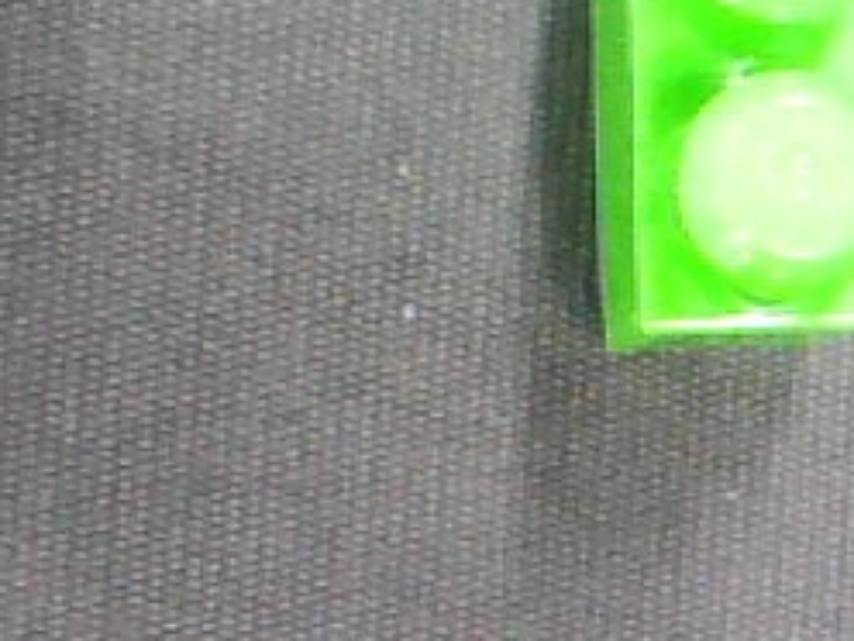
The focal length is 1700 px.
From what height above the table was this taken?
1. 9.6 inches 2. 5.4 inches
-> 1
